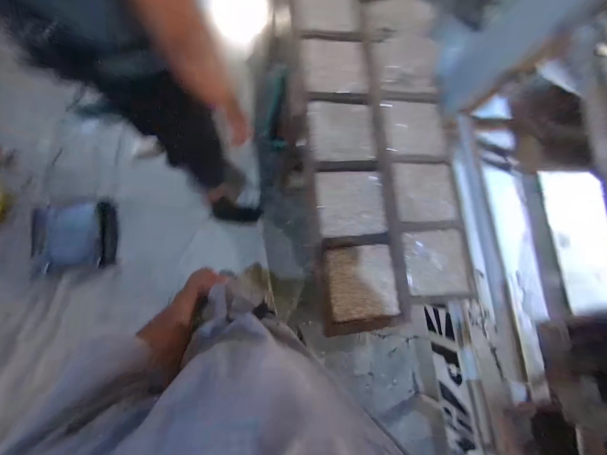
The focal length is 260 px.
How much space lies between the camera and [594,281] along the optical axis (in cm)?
58.8

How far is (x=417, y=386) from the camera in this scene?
135.9cm

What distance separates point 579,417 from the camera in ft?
1.846

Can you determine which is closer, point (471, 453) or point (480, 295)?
point (480, 295)

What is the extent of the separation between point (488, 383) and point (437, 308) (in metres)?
0.281

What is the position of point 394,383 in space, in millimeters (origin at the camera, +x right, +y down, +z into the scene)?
(480, 813, 1345)

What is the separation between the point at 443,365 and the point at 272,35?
1.698 m

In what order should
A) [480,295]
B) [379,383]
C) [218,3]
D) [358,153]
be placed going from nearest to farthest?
[358,153] → [480,295] → [379,383] → [218,3]

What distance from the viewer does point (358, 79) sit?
74.3 cm

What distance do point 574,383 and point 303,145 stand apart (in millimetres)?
846

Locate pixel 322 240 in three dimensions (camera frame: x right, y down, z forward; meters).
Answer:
(0.050, 0.031, 0.659)

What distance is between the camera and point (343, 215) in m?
0.681

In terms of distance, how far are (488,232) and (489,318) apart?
28.9cm

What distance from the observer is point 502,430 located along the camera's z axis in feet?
2.736

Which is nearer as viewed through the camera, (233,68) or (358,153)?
(358,153)

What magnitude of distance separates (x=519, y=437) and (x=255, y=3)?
252.7 cm

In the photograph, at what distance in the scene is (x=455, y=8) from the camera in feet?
4.907

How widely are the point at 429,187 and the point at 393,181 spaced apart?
4.43 inches

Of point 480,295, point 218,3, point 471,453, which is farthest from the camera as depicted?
point 218,3

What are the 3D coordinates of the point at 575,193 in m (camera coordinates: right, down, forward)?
(0.652, -0.082, 0.614)

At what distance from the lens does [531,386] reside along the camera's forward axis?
75.6 cm

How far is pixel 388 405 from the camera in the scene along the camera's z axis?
1314mm

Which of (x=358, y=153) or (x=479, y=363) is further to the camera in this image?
(x=479, y=363)
